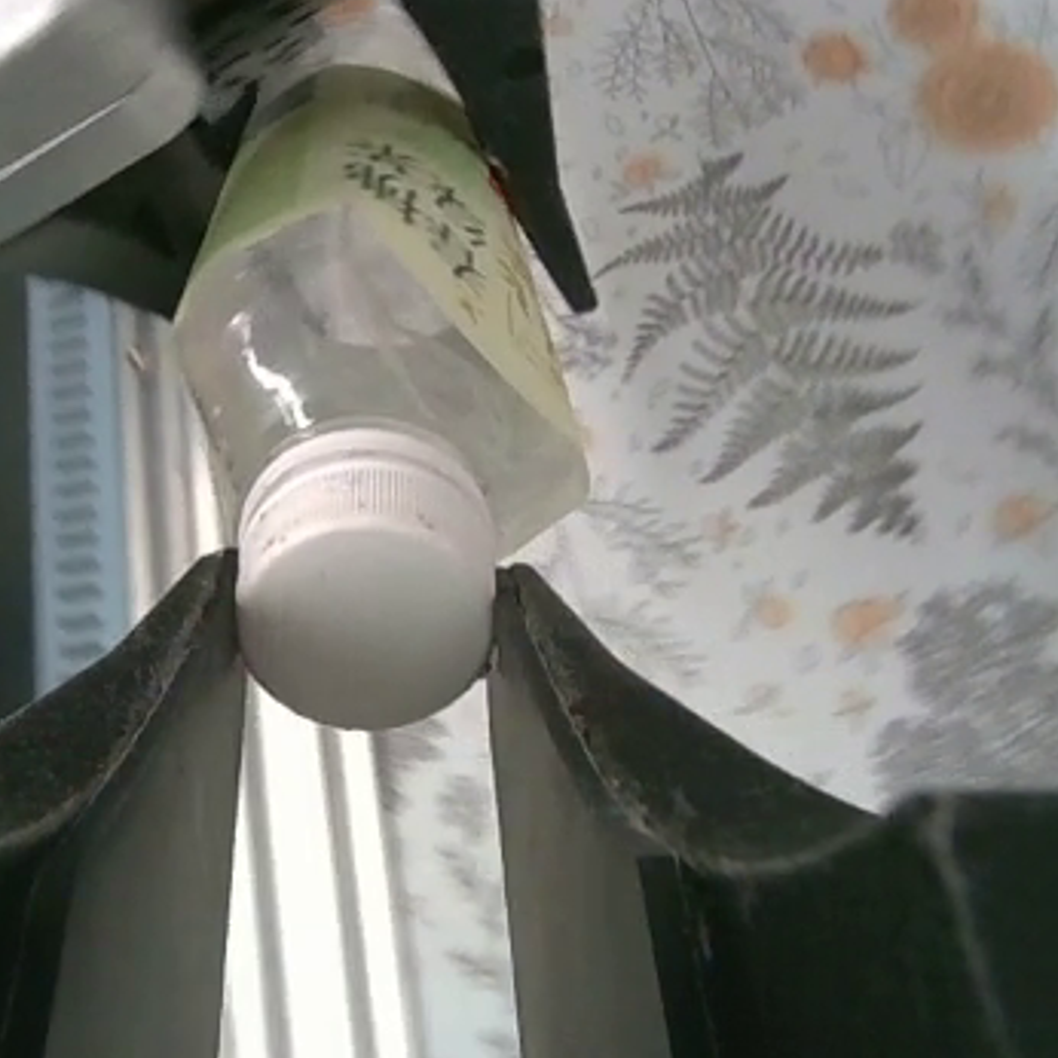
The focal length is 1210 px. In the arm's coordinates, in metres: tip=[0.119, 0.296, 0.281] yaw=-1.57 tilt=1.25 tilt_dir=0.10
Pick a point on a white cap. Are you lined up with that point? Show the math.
White cap: at (368, 527)
Where the gripper would land if lowered vertically: (371, 584)
Gap right in the image ≈ 0.006 m
Gap up in the image ≈ 0.001 m
Image right, in the arm's axes = (cos(yaw), sin(yaw)) = (cos(-1.57), sin(-1.57)) = (0.001, -1.000)
Image up, in the arm's axes = (-sin(yaw), cos(yaw)) = (1.000, 0.001)
Move = gap right · image right + gap up · image up = 0.006 · (0.001, -1.000) + 0.001 · (1.000, 0.001) = (0.001, -0.006) m
New position = tip + move = (0.119, 0.296) + (0.001, -0.006) = (0.120, 0.290) m
Length of the move = √(0.001² + (-0.006)²) = 0.006 m
Lined up (within 0.02 m)? 0.006 < 0.02, so yes
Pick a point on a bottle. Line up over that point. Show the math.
Bottle: at (362, 334)
Where the gripper would land if lowered vertically: (371, 584)
Gap right in the image ≈ 0.000 m
Gap up in the image ≈ 0.032 m
Image right, in the arm's axes = (cos(yaw), sin(yaw)) = (cos(-1.57), sin(-1.57)) = (0.001, -1.000)
Image up, in the arm's axes = (-sin(yaw), cos(yaw)) = (1.000, 0.001)
Move = gap right · image right + gap up · image up = 0.000 · (0.001, -1.000) + 0.032 · (1.000, 0.001) = (0.032, 0.000) m
New position = tip + move = (0.119, 0.296) + (0.032, 0.000) = (0.151, 0.296) m
Length of the move = √(0.032² + 0.000²) = 0.032 m
Lined up before the move (within 0.02 m)? 0.032 ≥ 0.02, so no
